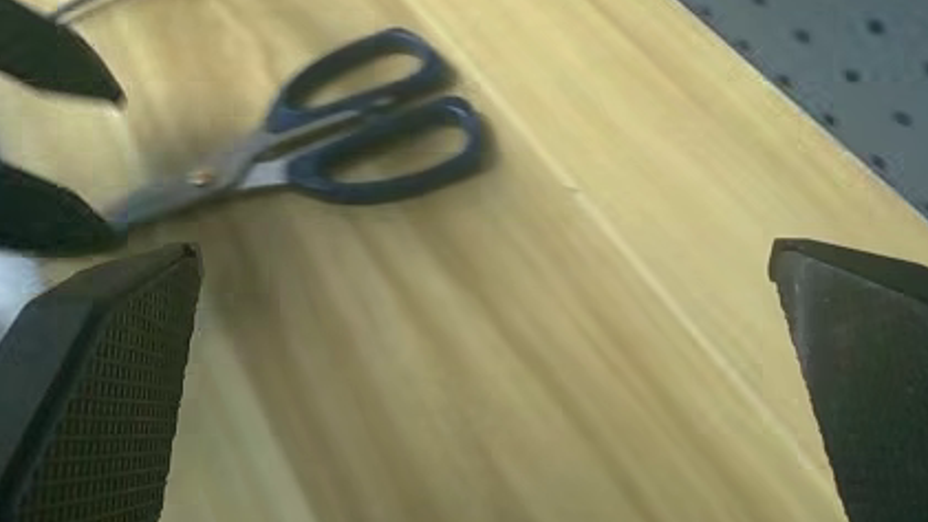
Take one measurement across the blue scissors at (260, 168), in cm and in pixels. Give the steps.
True size: about 14.2 cm
Endpoints: (116, 226), (439, 97)
Apparent size = sqrt((439 - 116)^2 + (226 - 97)^2) = 348 px
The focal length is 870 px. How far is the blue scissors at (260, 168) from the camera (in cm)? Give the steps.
Depth = focal length * true size / apparent size = 870 * 14.2 / 348 = 35.5 cm
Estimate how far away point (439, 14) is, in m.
0.397
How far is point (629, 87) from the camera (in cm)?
36.2
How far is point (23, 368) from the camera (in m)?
0.071
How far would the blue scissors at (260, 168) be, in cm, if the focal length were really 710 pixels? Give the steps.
Depth = focal length * true size / apparent size = 710 * 14.2 / 348 = 29.0 cm
